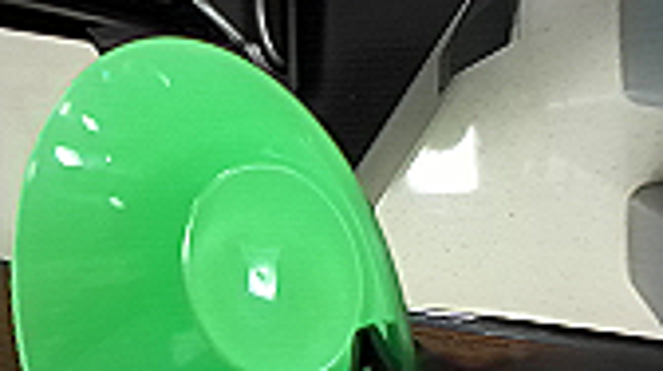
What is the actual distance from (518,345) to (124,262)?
0.80 metres

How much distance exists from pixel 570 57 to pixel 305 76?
0.47 meters

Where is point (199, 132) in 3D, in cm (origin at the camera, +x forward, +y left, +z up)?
(16.4, 6.0, 2.4)

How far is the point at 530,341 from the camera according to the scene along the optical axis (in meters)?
0.73

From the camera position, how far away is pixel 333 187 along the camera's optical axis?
0.12 meters

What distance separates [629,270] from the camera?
62.2 centimetres

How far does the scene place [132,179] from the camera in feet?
0.59

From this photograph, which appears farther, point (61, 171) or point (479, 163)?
point (479, 163)

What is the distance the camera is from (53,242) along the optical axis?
173 millimetres

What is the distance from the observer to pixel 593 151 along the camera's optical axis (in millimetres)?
612

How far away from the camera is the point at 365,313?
0.461 feet

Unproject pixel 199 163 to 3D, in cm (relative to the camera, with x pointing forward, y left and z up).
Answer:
(17.7, 6.5, 1.1)

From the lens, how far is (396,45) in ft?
1.30

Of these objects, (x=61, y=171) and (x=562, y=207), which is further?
(x=562, y=207)

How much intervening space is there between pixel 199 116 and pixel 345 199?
0.08 metres

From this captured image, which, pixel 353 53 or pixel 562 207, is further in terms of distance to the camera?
pixel 562 207

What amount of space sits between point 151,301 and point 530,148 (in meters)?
0.67

